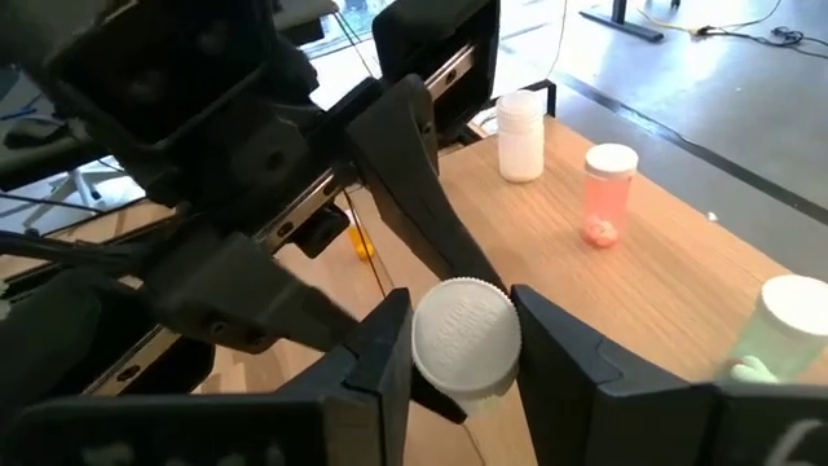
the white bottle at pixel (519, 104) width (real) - 0.03 m.
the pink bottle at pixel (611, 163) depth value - 0.22 m.
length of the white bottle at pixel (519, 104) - 0.06 m.
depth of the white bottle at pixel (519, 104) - 0.29 m.
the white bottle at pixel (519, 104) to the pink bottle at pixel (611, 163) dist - 0.09 m.
